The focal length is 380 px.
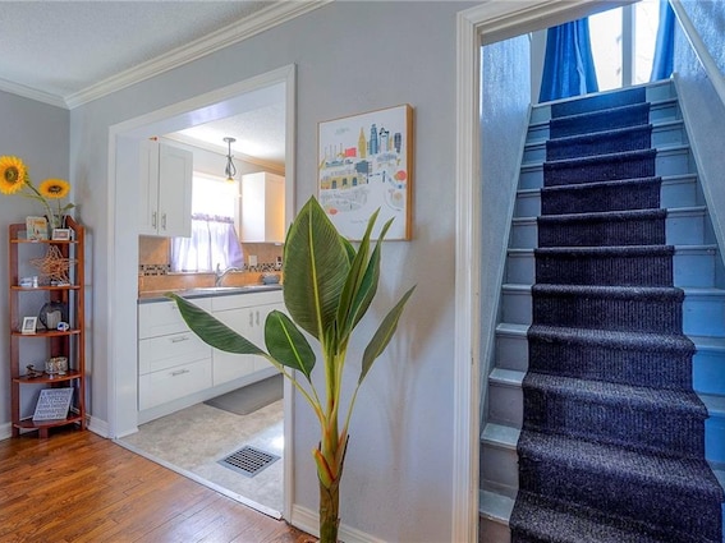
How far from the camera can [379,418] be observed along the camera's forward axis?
163cm

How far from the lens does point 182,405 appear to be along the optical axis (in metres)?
3.29

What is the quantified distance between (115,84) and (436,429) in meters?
2.99

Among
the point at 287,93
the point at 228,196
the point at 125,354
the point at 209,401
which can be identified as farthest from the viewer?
the point at 228,196

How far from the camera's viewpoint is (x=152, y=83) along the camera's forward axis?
2452 mm

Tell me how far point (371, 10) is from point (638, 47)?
3533 millimetres

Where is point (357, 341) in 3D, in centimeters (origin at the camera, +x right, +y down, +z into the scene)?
(-2, 31, 168)

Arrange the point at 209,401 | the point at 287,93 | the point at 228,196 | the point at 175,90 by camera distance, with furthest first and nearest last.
the point at 228,196 → the point at 209,401 → the point at 175,90 → the point at 287,93

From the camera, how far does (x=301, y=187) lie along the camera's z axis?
183cm

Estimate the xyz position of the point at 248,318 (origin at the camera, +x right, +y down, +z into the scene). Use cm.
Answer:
(-116, 48, 387)

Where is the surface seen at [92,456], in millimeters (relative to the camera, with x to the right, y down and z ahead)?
(-1741, 1196, 2442)

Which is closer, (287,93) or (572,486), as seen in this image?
(572,486)

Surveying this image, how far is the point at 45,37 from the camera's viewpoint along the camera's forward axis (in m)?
2.10

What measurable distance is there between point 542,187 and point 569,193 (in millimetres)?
245

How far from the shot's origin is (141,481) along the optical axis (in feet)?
7.16

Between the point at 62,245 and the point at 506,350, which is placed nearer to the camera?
the point at 506,350

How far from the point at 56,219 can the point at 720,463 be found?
13.2ft

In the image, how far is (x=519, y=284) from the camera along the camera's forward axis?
2219 millimetres

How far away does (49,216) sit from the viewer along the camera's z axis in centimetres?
273

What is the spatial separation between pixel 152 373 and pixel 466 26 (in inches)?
122

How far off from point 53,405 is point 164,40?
262 centimetres

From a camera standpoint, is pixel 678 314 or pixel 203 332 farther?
pixel 678 314

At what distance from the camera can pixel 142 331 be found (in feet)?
9.55
